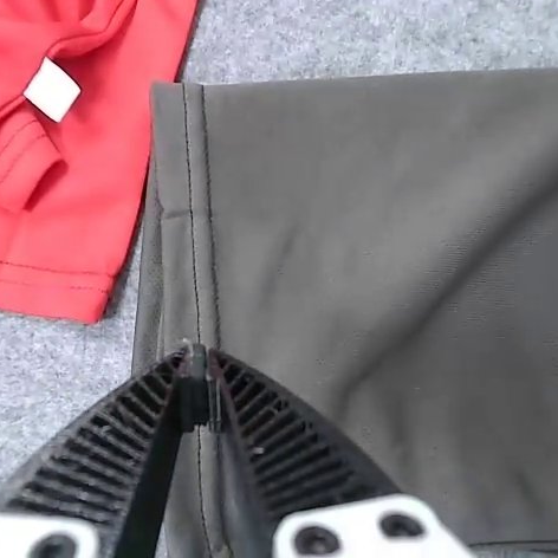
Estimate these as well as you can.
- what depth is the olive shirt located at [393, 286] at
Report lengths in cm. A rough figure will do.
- The olive shirt located at [393, 286] sits about 18 centimeters away.
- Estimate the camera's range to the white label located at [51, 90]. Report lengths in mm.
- Its depth is about 190 millimeters.
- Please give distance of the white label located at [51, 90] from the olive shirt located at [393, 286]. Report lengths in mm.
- I'd say 136 millimeters.
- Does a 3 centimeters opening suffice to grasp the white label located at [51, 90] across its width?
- Yes
